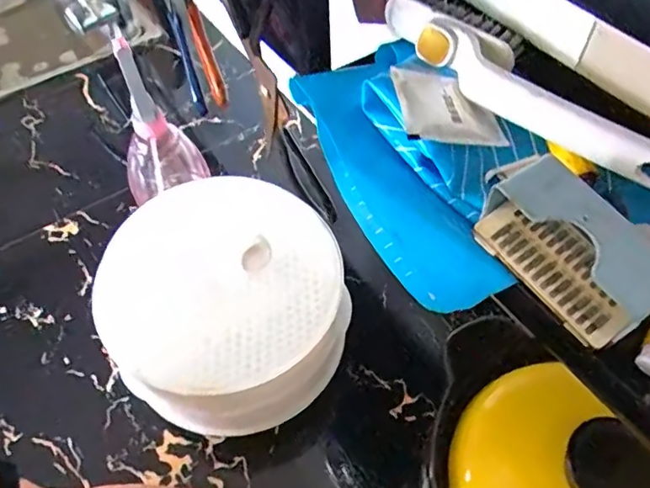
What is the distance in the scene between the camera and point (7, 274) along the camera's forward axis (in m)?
0.616

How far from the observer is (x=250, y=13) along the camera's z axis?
0.393 m

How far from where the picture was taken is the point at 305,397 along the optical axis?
48.3 centimetres

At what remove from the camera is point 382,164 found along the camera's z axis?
33.9 centimetres

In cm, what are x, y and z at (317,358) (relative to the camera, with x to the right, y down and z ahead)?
(-0.6, 9.5, 45.3)

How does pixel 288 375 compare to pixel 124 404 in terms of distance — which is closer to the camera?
pixel 288 375

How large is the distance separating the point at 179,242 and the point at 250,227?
0.057 meters

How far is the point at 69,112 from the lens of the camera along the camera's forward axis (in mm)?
773

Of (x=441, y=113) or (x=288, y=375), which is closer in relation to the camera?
(x=441, y=113)

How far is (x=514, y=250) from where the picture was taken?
0.949 feet

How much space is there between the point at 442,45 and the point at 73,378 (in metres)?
0.458

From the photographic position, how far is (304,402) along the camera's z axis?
0.487m

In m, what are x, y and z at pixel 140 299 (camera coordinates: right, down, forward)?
(-0.143, 0.043, 0.424)

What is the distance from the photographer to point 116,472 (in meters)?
0.486

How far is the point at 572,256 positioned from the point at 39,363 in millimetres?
506

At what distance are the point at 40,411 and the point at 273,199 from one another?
0.304 meters

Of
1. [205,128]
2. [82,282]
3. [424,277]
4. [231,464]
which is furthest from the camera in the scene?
[205,128]

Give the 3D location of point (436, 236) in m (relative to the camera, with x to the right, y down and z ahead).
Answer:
(0.065, -0.004, 0.319)

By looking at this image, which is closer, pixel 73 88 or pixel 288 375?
pixel 288 375

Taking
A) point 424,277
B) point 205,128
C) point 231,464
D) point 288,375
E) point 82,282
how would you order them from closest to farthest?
1. point 424,277
2. point 288,375
3. point 231,464
4. point 82,282
5. point 205,128

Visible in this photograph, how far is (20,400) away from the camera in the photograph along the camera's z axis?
0.531 meters

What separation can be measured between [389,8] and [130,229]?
264 mm

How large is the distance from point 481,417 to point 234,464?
8.88 inches
